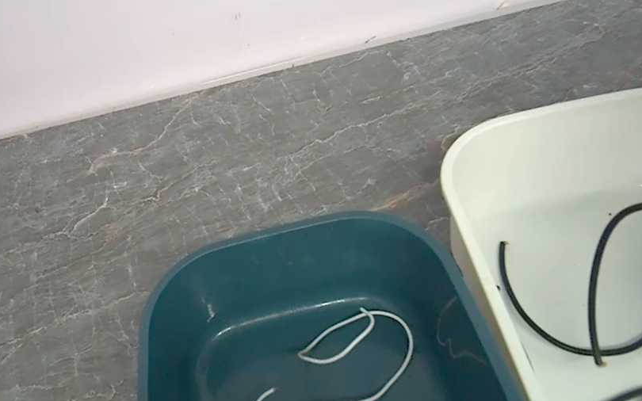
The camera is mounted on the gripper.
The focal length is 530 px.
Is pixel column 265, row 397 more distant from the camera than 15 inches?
no

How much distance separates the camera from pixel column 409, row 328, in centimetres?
33 centimetres

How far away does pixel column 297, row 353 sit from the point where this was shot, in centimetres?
32 centimetres

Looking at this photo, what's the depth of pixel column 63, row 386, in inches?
13 inches

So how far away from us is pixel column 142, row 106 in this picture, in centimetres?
52 centimetres

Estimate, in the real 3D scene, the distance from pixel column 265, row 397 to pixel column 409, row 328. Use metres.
0.09 metres

